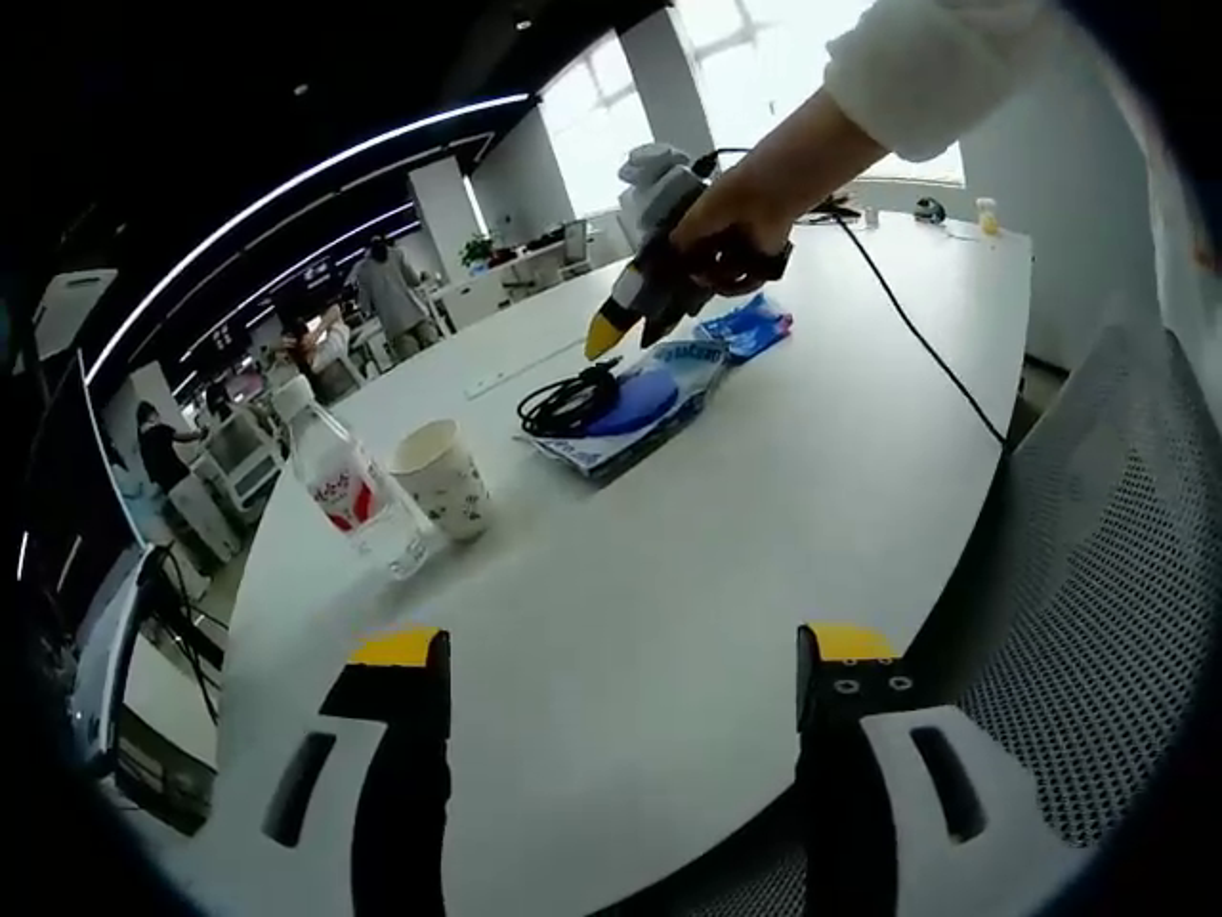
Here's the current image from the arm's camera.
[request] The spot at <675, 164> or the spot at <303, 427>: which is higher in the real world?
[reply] spot at <675, 164>
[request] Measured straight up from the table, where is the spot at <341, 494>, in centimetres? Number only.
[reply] 9.3
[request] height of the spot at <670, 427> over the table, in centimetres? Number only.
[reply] 0.0
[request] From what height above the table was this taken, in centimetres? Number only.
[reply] 19.1
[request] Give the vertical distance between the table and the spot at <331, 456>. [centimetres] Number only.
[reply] 11.8
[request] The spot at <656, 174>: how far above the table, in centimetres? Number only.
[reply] 20.8
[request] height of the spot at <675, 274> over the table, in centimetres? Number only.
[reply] 12.4
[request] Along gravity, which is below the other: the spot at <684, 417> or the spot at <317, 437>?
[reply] spot at <684, 417>
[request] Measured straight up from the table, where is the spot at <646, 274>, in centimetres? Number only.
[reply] 13.0
